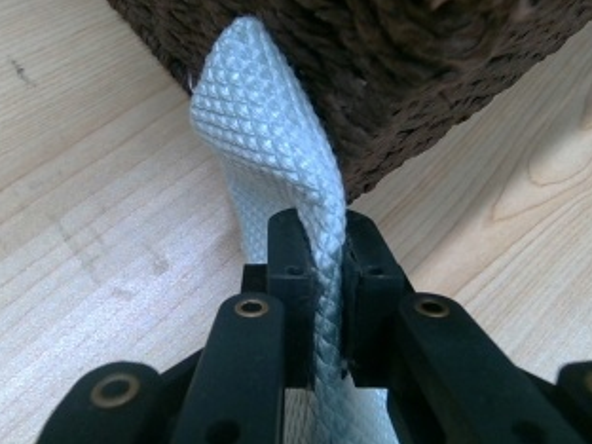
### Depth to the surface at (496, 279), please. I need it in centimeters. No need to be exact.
17cm.

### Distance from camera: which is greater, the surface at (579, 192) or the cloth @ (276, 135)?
My answer is the surface at (579, 192).

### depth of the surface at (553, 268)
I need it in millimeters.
About 171mm.

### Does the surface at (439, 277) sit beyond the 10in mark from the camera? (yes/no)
No

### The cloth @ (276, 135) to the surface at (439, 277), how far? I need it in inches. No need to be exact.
approx 4in

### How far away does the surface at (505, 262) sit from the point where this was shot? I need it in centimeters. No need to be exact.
It's roughly 17cm from the lens.

